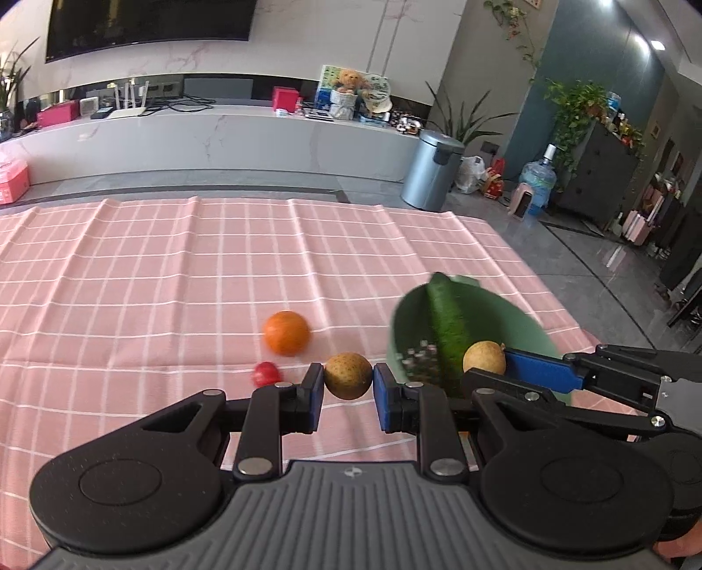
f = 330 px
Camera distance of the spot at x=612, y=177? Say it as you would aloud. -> Two hundred twenty-two centimetres
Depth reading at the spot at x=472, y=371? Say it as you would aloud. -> Fifteen centimetres
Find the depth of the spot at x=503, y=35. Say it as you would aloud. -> One hundred fifty-one centimetres
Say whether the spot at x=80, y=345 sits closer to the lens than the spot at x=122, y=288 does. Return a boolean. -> True
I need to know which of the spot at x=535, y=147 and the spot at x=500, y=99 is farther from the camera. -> The spot at x=535, y=147
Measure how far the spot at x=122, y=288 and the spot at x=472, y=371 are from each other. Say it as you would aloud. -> Thirty-seven centimetres
